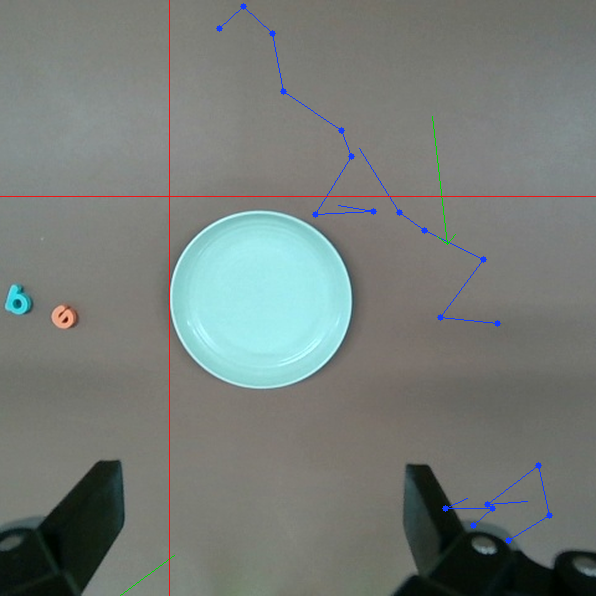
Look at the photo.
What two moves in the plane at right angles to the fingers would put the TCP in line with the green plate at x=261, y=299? Correction is 2.9 cm to the left and 1.5 cm up.
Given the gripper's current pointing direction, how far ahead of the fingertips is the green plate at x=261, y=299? That'd be 38.5 cm.
